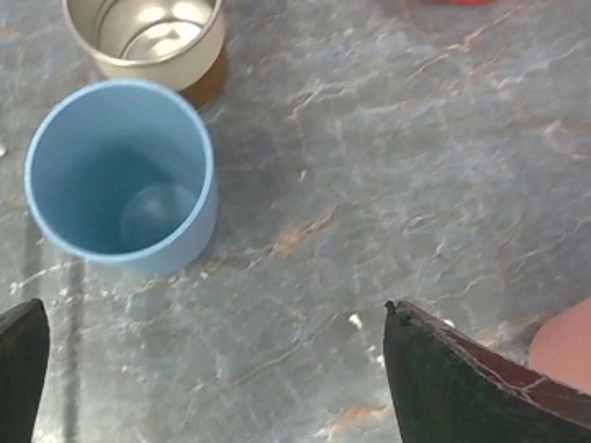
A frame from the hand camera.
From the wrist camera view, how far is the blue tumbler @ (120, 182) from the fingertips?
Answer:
The blue tumbler @ (120, 182) sits 20.4 centimeters from the gripper's fingertips.
